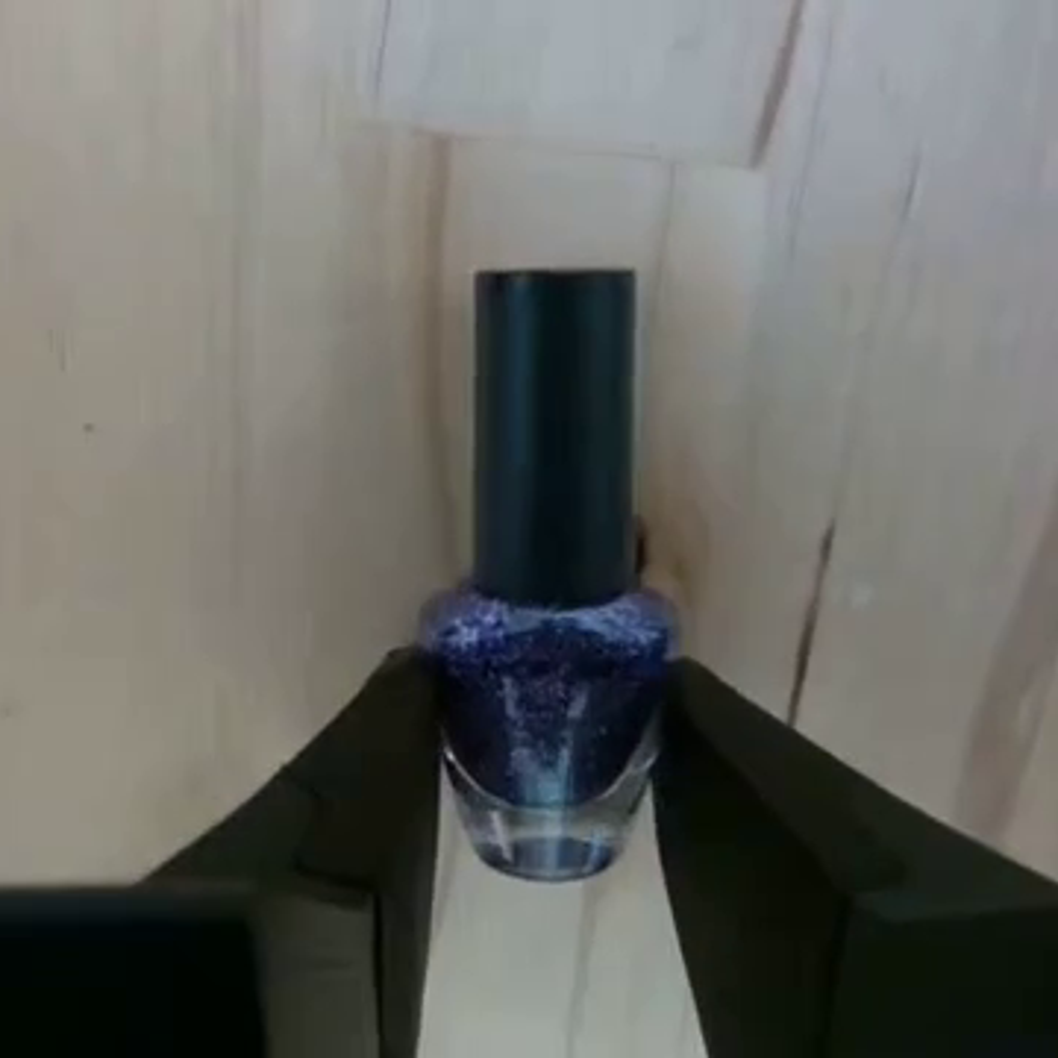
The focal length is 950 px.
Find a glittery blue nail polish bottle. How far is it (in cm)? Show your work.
Location: (551, 642)
Edge pixels: (548, 271), (548, 880)
Apparent size = 880 − 271 = 609 px
Physical size ≈ 6.0 cm
Depth = focal length × physical size ÷ apparent size = 950 × 6.0 ÷ 609 = 9.4 cm
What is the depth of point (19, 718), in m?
0.114
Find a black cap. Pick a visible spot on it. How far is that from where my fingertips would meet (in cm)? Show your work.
Where the fingertips would meet: pixel (546, 695), depth ≈ 10.9 cm
Black cap: pixel (551, 312), depth ≈ 8.6 cm
Forward = object depth − fingertip depth = 8.6 − 10.9 = -2.3 cm
Right of the fingertips ≈ -0.2 cm
Down from the fingertips ≈ -3.8 cm
Total distance = √(forward² + right² + down²) = √((-2.3)² + (-0.2)² + (-3.8)²) = 4.4 cm
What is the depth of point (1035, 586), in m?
0.113
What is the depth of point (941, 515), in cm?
11.0
